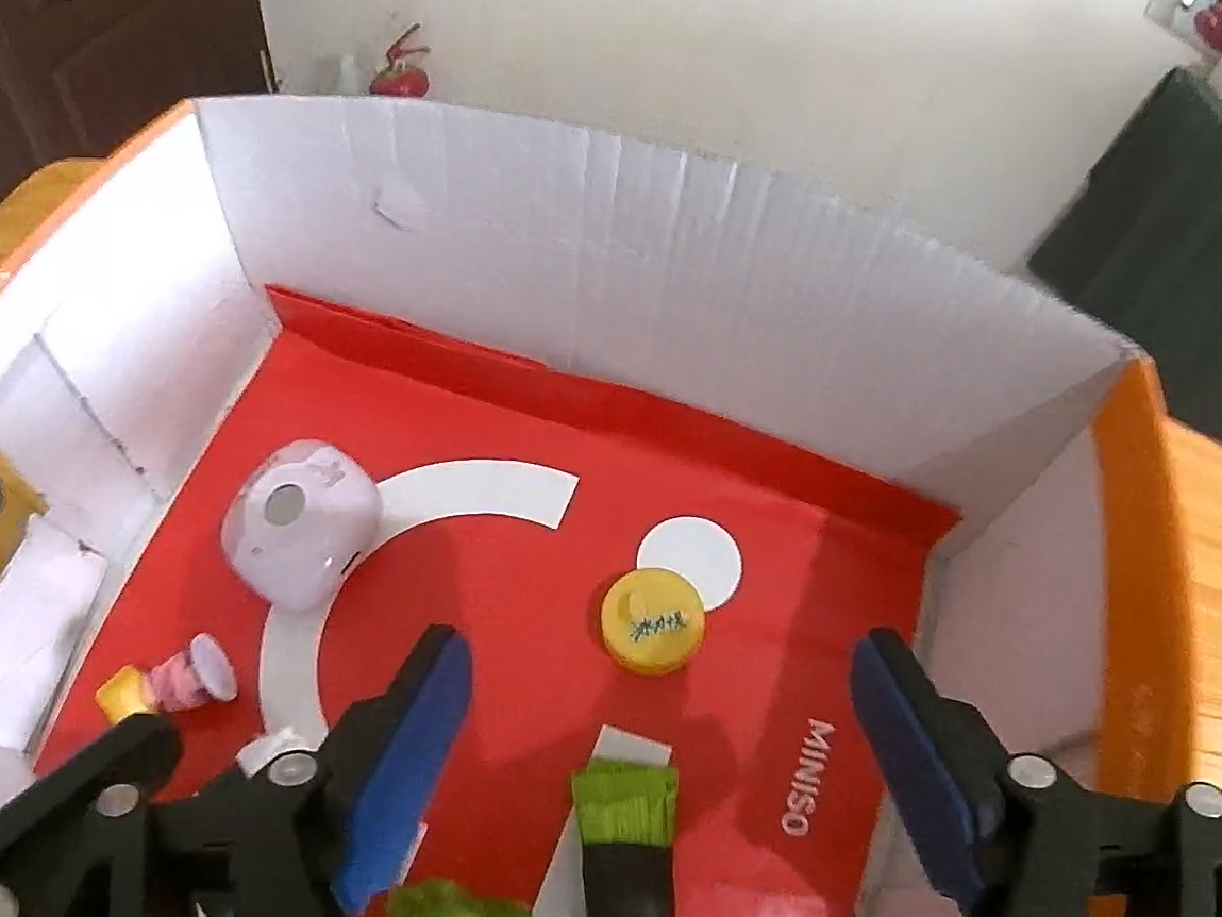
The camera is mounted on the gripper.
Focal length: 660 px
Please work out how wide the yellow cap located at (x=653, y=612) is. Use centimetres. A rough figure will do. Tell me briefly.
About 3 cm, judging by the image.
